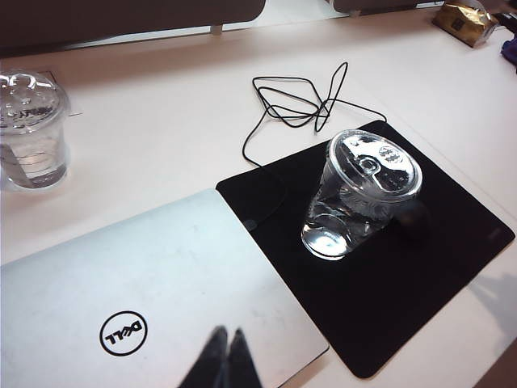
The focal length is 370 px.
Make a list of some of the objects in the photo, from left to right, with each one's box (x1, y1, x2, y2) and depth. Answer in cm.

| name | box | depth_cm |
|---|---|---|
| clear plastic cup | [0, 70, 69, 188] | 36.1 |
| silver Dell laptop | [1, 190, 328, 388] | 35.3 |
| black mouse pad | [216, 121, 515, 378] | 42.4 |
| clear plastic cup | [301, 129, 422, 260] | 34.0 |
| gold foil package | [433, 0, 498, 47] | 96.5 |

